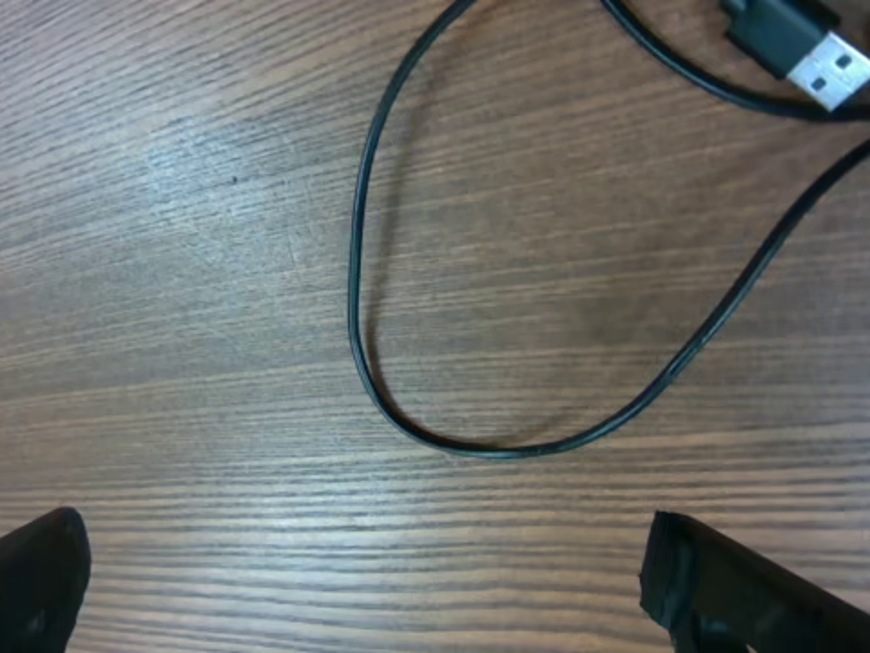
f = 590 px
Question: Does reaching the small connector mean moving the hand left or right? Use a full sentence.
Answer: Relative to the gripper, the small connector is on the right.

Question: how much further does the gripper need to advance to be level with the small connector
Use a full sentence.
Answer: The approach depth from the fingertips to the small connector is about 6.8 centimetres.

